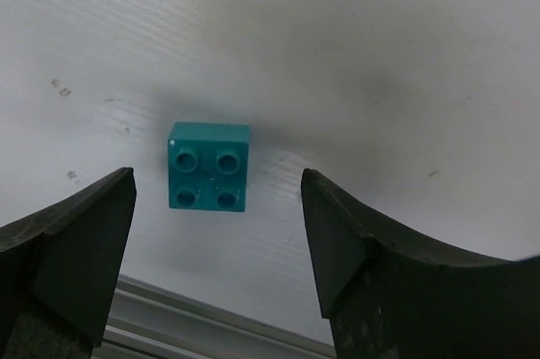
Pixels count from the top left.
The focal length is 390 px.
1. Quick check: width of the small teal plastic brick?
3.1 centimetres
